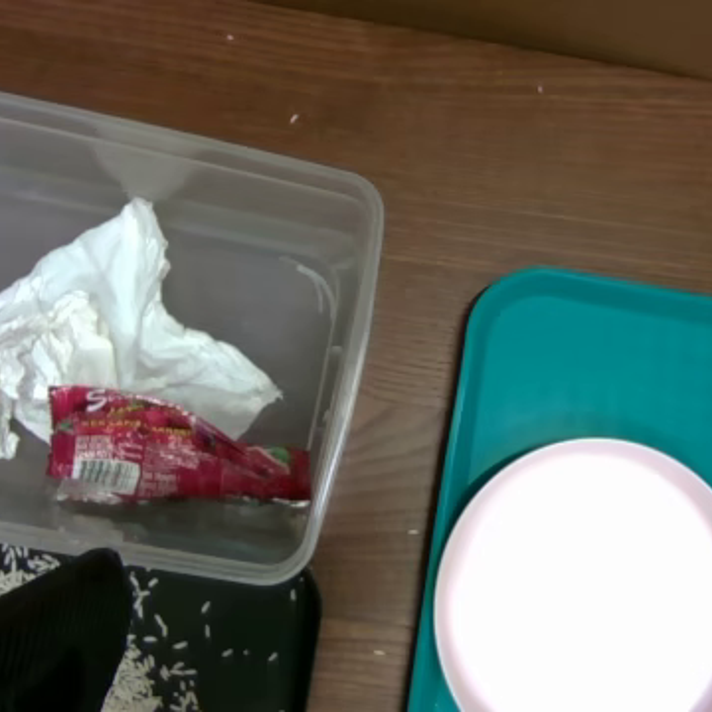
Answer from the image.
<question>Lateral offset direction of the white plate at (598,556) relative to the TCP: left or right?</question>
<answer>Right, no doubt.</answer>
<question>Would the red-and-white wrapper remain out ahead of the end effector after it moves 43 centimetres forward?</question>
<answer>no</answer>
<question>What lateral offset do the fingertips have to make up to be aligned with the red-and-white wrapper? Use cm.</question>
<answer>Estimate: 15.5 centimetres to the left.</answer>
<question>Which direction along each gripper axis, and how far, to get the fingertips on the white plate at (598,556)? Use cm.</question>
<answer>Shift 9.3 centimetres to the right, 19.5 centimetres down and 21.3 centimetres forward.</answer>
